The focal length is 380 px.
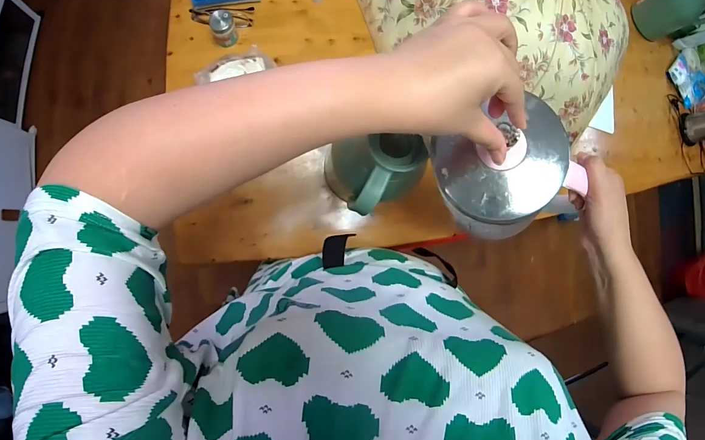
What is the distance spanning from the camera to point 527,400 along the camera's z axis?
9.13 inches

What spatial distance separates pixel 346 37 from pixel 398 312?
585 mm

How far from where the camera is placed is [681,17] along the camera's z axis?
2.275 ft

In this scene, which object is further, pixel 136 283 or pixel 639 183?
pixel 639 183

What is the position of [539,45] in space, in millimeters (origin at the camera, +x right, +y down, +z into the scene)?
(324, -298, 542)

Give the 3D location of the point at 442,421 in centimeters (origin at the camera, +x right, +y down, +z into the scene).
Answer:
(5.6, 13.6, 22.0)

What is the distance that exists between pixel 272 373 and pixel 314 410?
0.039m

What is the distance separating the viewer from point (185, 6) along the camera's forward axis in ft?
2.123

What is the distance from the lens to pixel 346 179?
48.9 centimetres

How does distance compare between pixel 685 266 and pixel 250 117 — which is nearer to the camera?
pixel 250 117

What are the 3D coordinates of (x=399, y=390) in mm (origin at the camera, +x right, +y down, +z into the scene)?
(29, 115, 233)

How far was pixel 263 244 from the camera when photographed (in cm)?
69.5

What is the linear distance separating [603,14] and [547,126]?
0.490 metres

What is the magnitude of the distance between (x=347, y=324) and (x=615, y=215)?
11.45 inches

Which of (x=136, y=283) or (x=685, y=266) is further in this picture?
(x=685, y=266)

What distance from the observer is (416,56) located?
22.3 centimetres

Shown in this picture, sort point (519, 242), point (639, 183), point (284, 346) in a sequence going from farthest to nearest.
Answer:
point (519, 242)
point (639, 183)
point (284, 346)

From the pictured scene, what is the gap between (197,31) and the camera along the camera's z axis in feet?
2.163

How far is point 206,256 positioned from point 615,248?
64.7 cm

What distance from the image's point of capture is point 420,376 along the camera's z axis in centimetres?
24.6

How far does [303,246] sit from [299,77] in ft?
1.721

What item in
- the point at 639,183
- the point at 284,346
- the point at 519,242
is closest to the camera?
the point at 284,346

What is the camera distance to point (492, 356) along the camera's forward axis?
271 millimetres
